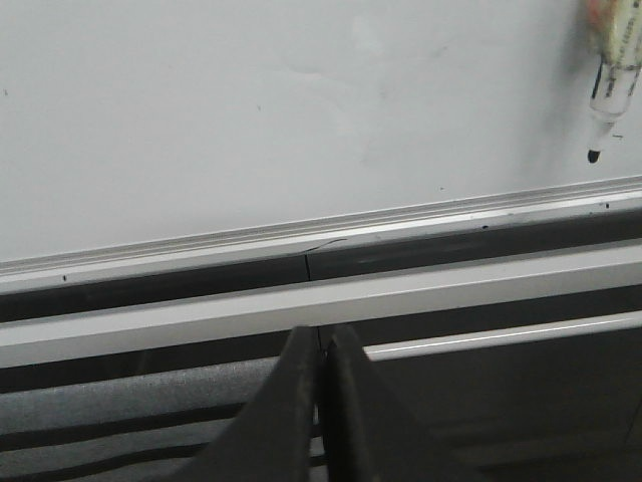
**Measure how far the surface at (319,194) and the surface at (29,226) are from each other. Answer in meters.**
0.140m

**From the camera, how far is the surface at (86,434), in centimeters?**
32.2cm

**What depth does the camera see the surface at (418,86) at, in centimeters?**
21.4cm

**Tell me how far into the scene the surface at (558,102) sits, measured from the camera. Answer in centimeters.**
22.3cm

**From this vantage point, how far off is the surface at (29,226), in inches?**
9.4in

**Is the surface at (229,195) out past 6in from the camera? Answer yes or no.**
yes

